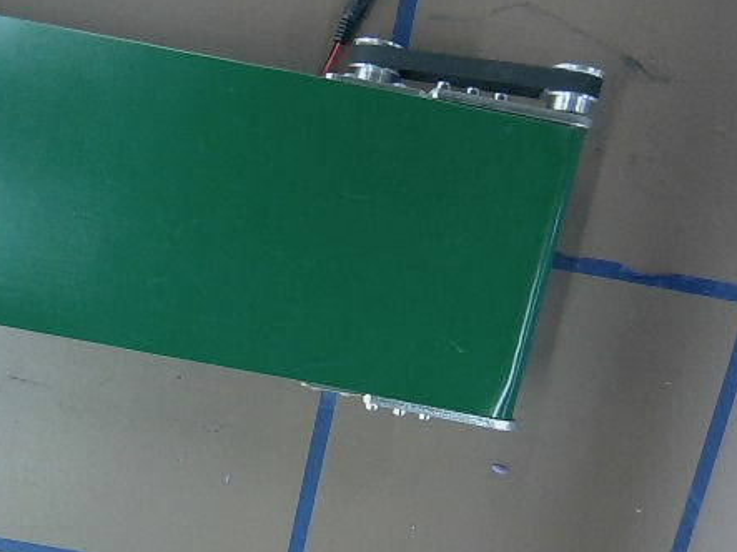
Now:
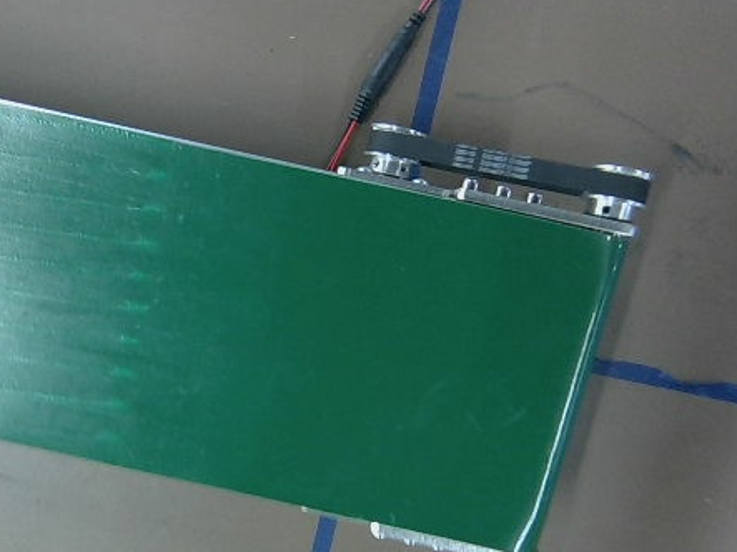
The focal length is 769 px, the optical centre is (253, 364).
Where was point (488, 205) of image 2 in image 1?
[459, 102]
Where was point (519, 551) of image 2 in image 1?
[497, 416]
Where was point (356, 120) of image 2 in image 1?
[341, 41]
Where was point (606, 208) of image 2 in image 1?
[564, 103]
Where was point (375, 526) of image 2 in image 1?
[367, 397]
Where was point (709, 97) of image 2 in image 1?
[656, 12]
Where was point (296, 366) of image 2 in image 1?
[293, 253]
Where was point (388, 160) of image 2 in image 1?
[370, 70]
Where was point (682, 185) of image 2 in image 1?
[635, 94]
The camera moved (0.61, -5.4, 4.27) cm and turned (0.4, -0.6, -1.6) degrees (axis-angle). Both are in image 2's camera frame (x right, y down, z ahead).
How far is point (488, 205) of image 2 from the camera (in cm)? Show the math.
Same point in image 1: (459, 102)
Lens distortion: small
Corrected for the turn = (459, 102) rotated by (-0.4, 0.6, 1.6) degrees = (474, 113)
Disparity in y = 113 - 205 = -92 px
Pixels from centre = 113 - 364 = -251 px
Depth = (focal length * move down - pixels from centre * move ahead) / disparity = (769 * (-5.4) - (-251) * 4.27) / (-92) = (-4152.6 - (-1071.77)) / (-92) = -3080.83 / (-92) = 33.5 cm
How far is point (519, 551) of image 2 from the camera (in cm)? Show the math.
Same point in image 1: (497, 416)
Lens distortion: small
Corrected for the turn = (497, 416) rotated by (-0.4, 0.6, 1.6) degrees = (504, 429)
Disparity in y = 429 - 551 = -122 px
Pixels from centre = 429 - 364 = 65 px
Depth = (focal length * move down - pixels from centre * move ahead) / disparity = (769 * (-5.4) - 65 * 4.27) / (-122) = (-4152.6 - 277.55) / (-122) = -4430.15 / (-122) = 36.3 cm
